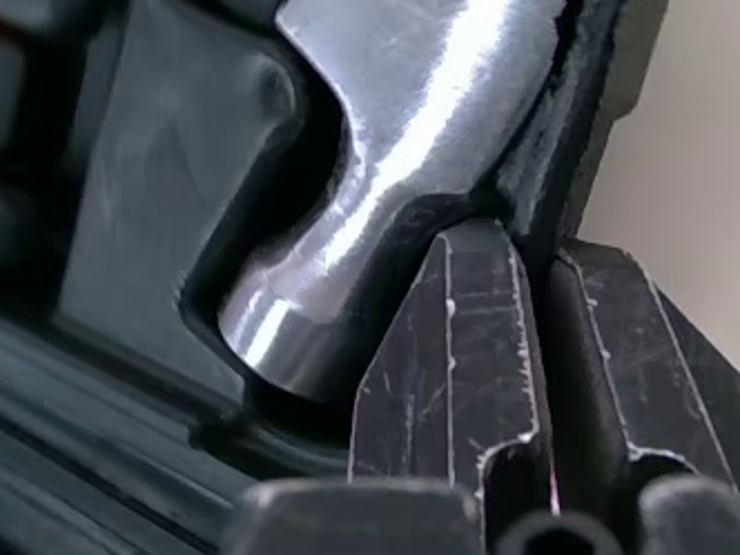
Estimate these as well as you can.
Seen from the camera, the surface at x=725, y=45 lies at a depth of 0.120m.
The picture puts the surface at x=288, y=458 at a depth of 0.112m.
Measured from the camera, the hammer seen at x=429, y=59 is 0.098m away.
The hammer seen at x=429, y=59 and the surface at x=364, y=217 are 0.020m apart.
